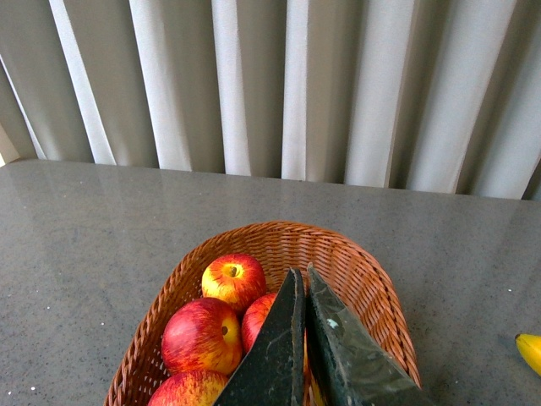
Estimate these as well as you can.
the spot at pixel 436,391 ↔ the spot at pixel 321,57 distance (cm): 49
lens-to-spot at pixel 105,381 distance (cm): 33
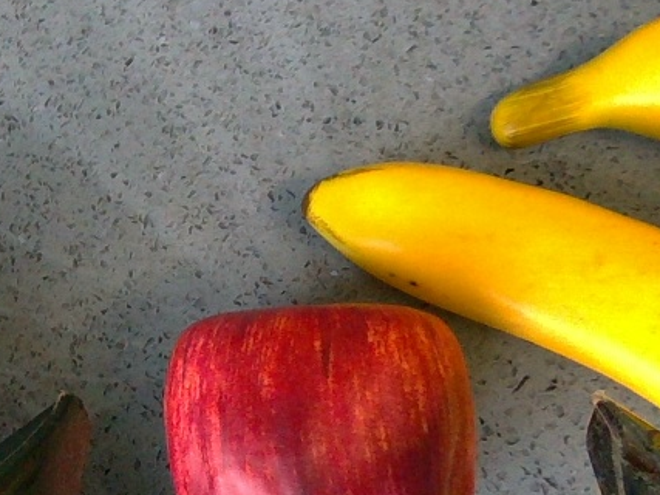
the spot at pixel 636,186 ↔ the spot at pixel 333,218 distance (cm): 9
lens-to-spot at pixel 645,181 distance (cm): 19
